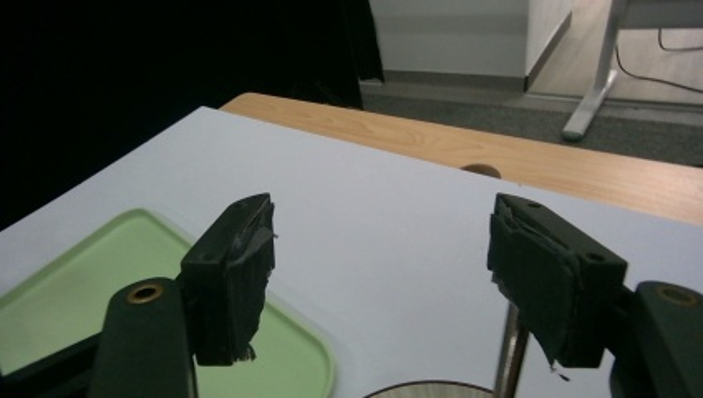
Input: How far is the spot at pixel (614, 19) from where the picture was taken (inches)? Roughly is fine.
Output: 51 in
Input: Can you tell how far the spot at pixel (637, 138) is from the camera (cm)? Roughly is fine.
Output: 128 cm
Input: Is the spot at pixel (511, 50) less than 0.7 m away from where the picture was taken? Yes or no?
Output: no
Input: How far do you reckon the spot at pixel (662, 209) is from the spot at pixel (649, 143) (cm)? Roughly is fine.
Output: 123 cm
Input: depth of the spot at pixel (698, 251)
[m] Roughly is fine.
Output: 0.26 m
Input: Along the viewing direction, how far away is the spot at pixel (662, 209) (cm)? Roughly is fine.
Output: 31 cm
